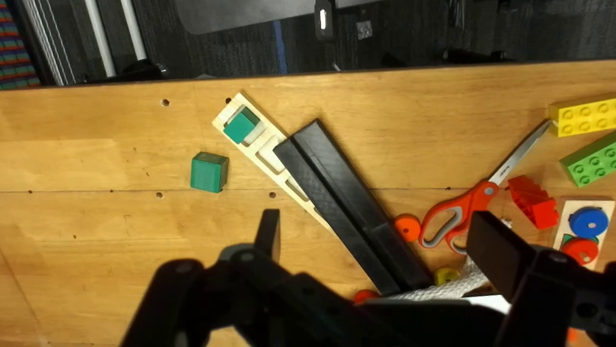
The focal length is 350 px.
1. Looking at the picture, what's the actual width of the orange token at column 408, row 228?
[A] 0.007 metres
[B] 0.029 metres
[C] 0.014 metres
[B]
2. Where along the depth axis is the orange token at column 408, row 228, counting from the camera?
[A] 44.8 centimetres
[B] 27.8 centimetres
[A]
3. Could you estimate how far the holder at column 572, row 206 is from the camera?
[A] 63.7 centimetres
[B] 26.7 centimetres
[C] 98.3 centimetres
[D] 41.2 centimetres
[D]
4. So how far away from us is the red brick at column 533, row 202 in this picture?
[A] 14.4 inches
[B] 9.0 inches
[A]
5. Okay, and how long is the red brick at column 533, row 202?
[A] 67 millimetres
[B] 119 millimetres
[A]
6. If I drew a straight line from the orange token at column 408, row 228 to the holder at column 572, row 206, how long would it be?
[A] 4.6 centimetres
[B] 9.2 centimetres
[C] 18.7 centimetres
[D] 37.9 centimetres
[C]
